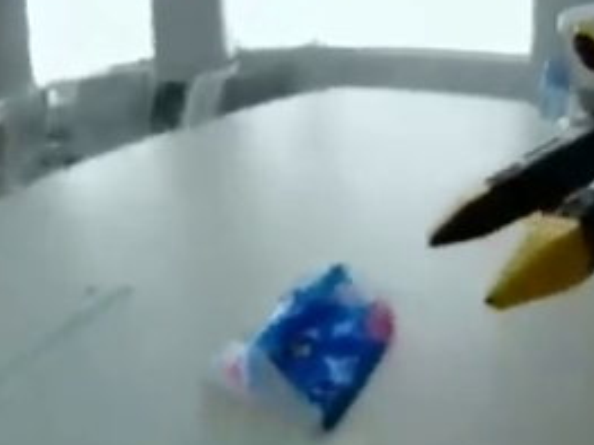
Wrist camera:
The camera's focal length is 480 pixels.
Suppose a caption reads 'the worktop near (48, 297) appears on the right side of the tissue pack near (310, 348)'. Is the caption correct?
no
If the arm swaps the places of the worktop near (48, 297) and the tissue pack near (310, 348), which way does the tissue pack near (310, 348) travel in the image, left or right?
left
